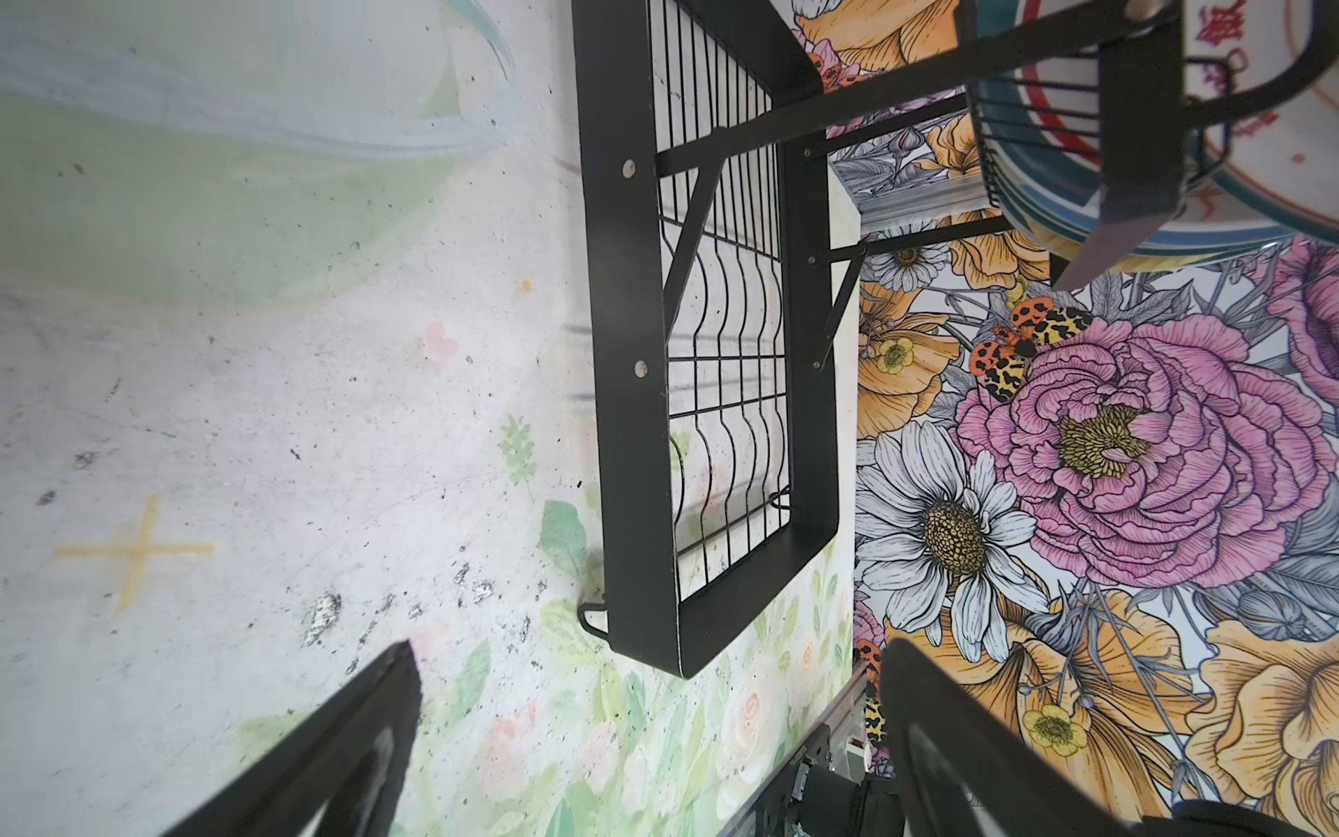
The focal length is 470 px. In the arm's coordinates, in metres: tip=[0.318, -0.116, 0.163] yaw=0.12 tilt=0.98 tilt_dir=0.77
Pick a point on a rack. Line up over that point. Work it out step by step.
Rack: at (631, 363)
Going straight down, the gripper lands at: (356, 553)
Error right in the image ≈ 0.106 m
Error up in the image ≈ 0.080 m
Image right, in the arm's axes = (cos(yaw), sin(yaw)) = (cos(0.12), sin(0.12)) = (0.993, 0.120)
Image up, in the arm's axes = (-sin(yaw), cos(yaw)) = (-0.120, 0.993)
Move = error right · image right + error up · image up = 0.106 · (0.993, 0.120) + 0.080 · (-0.120, 0.993) = (0.096, 0.092) m
New position = tip + move = (0.318, -0.116) + (0.096, 0.092) = (0.414, -0.024) m
Distance to move = √(0.096² + 0.092²) = 0.133 m
Lined up to begin with (within 0.02 m)? 0.133 ≥ 0.02, so no
